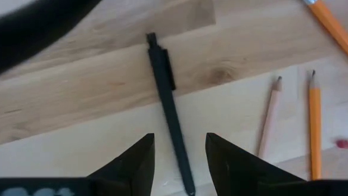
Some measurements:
1. How far to go forward till I'm level with the slim black plastic pen @ (x=169, y=112), in inches? Number only.
1.7
